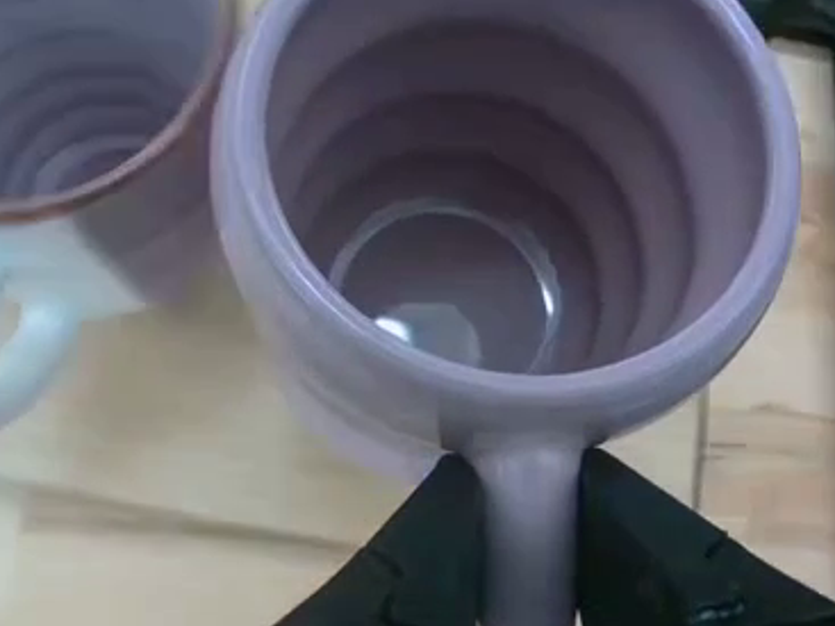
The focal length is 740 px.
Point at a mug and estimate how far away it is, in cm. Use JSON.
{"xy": [510, 146], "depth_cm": 15.6}
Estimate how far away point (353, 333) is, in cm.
9.2
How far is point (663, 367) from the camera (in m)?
0.095
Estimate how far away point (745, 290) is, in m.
0.100
